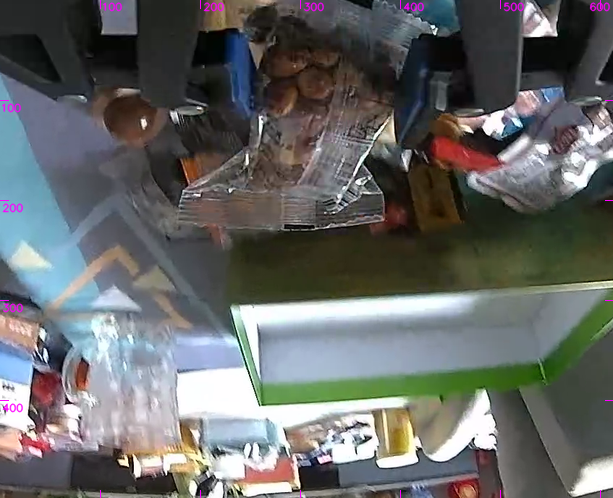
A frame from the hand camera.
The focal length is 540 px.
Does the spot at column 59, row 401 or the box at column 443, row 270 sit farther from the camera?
the spot at column 59, row 401

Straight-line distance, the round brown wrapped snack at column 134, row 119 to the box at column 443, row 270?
18.5 cm

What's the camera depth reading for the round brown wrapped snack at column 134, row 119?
24.4 cm

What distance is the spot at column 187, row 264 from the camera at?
38.2 cm

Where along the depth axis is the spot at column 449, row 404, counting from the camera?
105.9 cm

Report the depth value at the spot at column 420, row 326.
49.3 cm

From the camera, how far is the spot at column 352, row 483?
234.8 cm

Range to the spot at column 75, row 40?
7.1 cm

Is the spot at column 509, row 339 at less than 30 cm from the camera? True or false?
false

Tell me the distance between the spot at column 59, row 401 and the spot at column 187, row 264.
79.9 cm

